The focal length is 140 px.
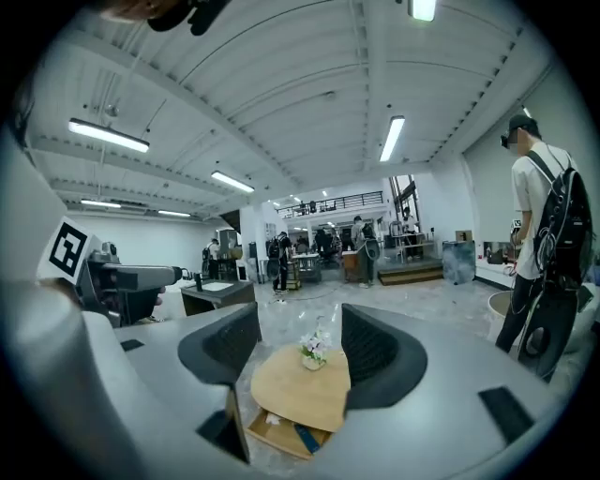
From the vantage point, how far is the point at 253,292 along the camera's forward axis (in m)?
1.491

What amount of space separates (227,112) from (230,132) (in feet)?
0.883

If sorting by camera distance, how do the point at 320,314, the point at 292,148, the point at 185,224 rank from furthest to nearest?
the point at 185,224, the point at 292,148, the point at 320,314

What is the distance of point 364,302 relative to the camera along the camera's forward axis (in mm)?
2182

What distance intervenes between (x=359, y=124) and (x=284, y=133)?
120.1 cm

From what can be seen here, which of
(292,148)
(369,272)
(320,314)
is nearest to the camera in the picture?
(320,314)

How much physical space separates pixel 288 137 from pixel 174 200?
409.6cm

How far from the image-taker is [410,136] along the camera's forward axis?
6.274 ft

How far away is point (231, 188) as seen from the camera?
365.8 centimetres

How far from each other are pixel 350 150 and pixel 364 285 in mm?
2871

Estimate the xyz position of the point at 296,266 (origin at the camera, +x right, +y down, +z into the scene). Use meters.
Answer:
(-0.084, 0.770, 3.617)

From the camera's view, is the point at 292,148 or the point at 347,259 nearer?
the point at 292,148

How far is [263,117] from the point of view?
61.69 inches

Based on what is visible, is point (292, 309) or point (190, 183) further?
point (190, 183)

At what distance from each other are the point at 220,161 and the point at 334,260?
157.40 inches

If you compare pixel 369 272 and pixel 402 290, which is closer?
pixel 402 290

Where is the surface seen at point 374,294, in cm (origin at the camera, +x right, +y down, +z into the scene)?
(140.7, 109.4, 239.0)

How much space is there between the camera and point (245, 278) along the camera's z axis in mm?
4216

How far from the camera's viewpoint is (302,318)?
6.454 feet

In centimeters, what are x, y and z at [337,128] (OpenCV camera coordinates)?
(60.7, -173.0, 190.6)

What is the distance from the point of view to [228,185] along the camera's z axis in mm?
3444

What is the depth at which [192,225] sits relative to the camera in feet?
15.401

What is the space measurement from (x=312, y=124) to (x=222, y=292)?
2473 mm
